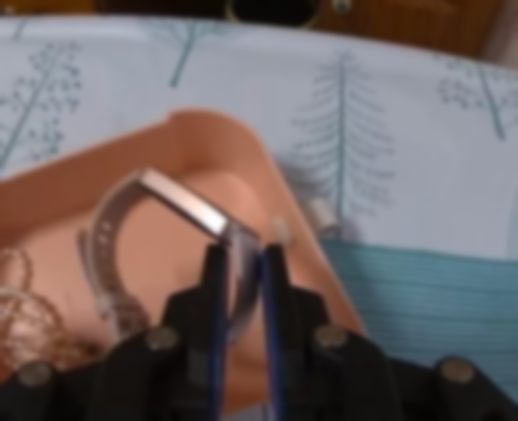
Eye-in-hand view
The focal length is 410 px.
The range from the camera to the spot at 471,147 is 23.7 cm.
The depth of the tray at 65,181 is 18.4 cm.
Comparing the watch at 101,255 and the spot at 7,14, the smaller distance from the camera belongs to the watch at 101,255.
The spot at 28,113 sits 24.3 cm from the camera.
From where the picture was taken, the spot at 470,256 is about 20.3 cm away.
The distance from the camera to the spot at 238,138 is 18.8 cm.
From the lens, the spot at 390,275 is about 19.8 cm away.
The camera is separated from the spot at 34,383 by 6.4 cm.
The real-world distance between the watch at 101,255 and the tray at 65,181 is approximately 6.7 cm.
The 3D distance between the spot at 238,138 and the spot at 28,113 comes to 16.2 cm.
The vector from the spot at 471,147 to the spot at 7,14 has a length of 108.8 cm.
